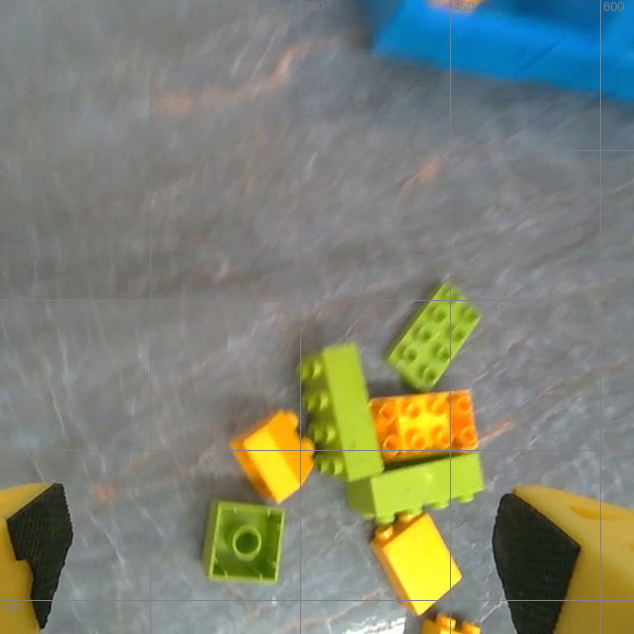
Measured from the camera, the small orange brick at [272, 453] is 9 inches away.
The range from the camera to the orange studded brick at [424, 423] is 11 inches.
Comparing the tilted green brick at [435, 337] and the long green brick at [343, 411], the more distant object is the tilted green brick.
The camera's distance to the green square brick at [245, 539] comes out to 9 inches.
